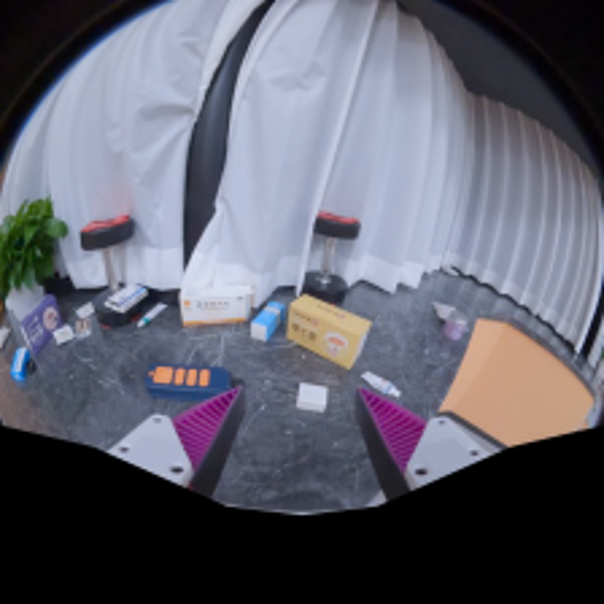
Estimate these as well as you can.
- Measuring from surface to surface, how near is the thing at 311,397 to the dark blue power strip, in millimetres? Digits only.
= 117
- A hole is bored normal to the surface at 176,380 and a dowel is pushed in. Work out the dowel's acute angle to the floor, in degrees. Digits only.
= 87
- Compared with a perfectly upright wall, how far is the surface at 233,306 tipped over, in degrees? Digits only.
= 1
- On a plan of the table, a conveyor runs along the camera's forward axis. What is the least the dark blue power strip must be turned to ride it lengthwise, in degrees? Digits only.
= 74
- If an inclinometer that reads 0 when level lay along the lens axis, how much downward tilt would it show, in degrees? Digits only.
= 28
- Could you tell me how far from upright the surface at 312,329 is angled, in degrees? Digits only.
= 1
